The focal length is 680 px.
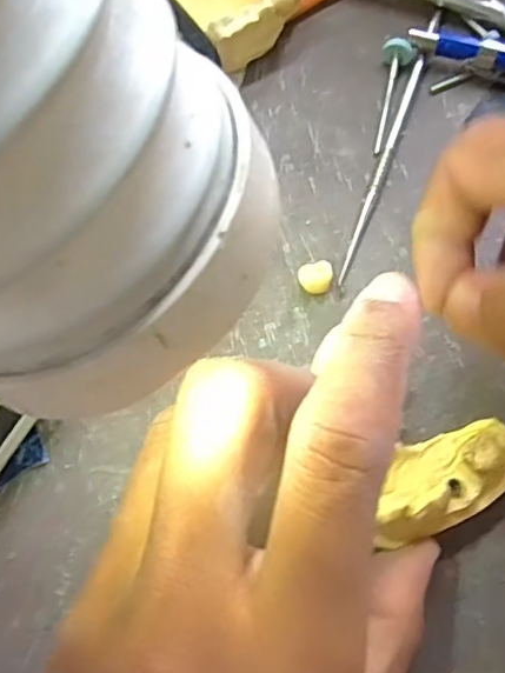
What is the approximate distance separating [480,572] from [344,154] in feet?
0.486

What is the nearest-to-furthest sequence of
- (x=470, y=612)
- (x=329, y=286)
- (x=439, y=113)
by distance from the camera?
(x=470, y=612) → (x=329, y=286) → (x=439, y=113)

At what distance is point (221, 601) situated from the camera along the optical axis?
11.4 cm

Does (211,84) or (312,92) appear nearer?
(211,84)

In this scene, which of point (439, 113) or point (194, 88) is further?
point (439, 113)

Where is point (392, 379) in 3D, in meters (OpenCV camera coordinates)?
(0.026, 0.008, 0.121)

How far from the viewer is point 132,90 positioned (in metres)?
0.080

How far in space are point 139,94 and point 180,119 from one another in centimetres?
1.2

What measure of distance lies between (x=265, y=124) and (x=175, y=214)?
175mm

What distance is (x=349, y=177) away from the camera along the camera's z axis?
0.788ft

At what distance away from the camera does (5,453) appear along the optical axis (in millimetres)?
186

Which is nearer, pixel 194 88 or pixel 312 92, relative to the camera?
pixel 194 88

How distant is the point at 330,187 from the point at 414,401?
83 mm

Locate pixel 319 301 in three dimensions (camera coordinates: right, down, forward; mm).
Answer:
(23, -11, 223)

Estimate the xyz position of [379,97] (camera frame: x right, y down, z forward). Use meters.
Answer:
(0.048, -0.089, 0.252)

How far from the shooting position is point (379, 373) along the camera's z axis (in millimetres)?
121

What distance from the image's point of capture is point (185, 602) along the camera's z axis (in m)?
0.114

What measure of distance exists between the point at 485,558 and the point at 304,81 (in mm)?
180

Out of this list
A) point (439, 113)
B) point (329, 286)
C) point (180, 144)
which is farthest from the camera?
point (439, 113)

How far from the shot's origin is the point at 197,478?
0.391 ft

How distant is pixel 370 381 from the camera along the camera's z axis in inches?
4.69

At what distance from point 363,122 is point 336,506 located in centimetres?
17.6

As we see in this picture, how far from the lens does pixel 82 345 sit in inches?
3.62
